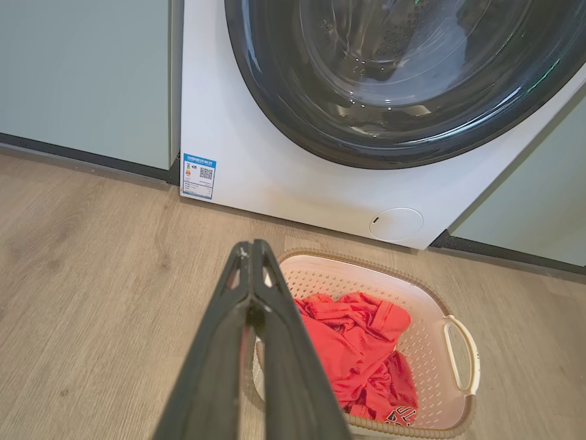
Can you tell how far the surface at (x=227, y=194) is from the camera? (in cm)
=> 65.3 centimetres
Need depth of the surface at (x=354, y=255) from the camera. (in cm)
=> 73.3 centimetres
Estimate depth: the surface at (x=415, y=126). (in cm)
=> 49.4 centimetres
